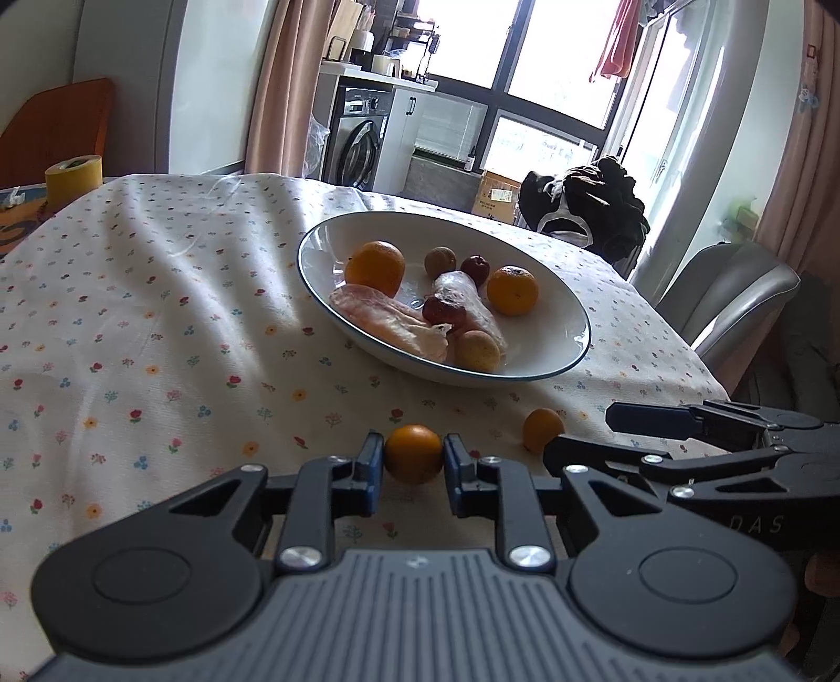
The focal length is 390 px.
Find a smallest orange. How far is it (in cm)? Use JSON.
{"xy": [544, 425], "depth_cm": 19.8}
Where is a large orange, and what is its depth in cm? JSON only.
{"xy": [377, 264], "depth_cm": 24.4}
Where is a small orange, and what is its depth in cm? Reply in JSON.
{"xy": [512, 287], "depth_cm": 28.6}
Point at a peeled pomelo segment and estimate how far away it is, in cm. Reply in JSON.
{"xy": [380, 316], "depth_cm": 21.6}
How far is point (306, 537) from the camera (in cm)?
6.5
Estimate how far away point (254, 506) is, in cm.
7.7
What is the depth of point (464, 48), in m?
2.147
